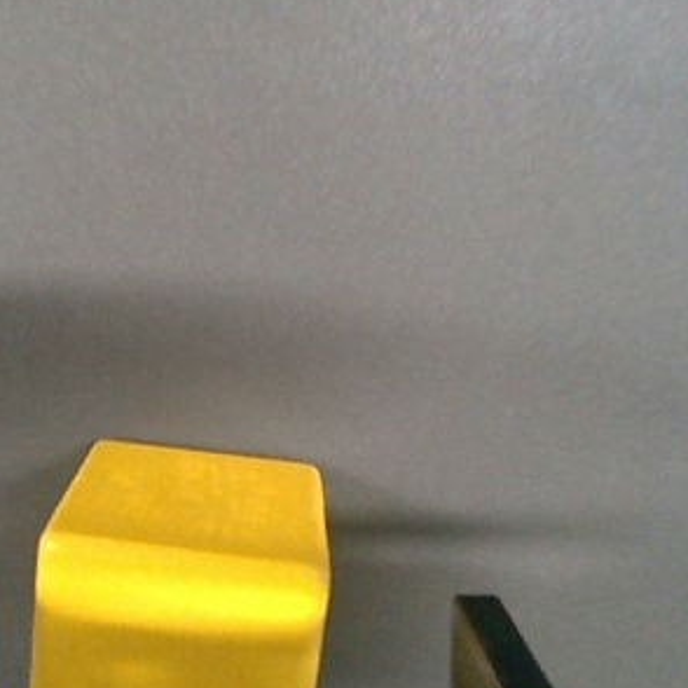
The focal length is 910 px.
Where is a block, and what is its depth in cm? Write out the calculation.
Location: (176, 644)
Endpoints: (34, 610), (324, 645)
Size in pixels = √((324 - 34)² + (645 - 610)²) = 292 px
Real size ≈ 4.7 cm
Depth = focal length · real size / size in pixels = 910 · 4.7 / 292 = 14.6 cm
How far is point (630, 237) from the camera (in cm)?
18.6
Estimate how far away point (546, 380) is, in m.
0.191
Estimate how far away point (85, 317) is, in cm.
19.2
